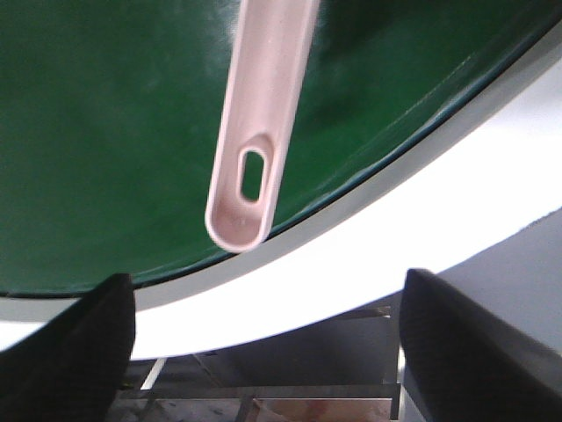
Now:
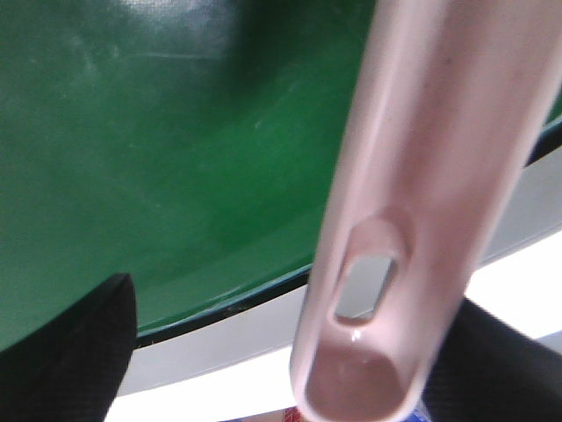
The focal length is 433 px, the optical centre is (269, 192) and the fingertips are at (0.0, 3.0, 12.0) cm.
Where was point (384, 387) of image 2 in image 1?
[253, 230]
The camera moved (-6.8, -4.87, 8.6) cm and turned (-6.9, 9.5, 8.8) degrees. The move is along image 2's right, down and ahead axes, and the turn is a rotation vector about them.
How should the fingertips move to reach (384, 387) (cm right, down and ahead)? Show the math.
Match in image 1: (253, 230)
Lens distortion: small
Without the rotation = (253, 230) rotated by (6.9, -9.5, -8.8) degrees = (183, 186)
Disparity in x = 183 - 384 = -201 px
Pixels from centre = 183 - 269 = -86 px
Depth = (focal length * move right - pixels from centre * move ahead) / disparity = (433 * (-6.8) - (-86) * 8.6) / (-201) = (-2944.4 - (-739.6)) / (-201) = -2204.8 / (-201) = 11.0 cm
Right of the camera = (x - centre x) * depth / focal length = (384 - 269) * 11.0 / 433 = 2.9 cm
Down from the camera = (y - centre y) * depth / focal length = (387 - 192) * 11.0 / 433 = 5.0 cm
Offset = (right, down, depth) - fingertips = (2.9, 5.0, 11.0) - (0.0, 3.0, 12.0) = (2.9, 2.0, -1.0) cm
Is that point where the fingertips would close? maybe
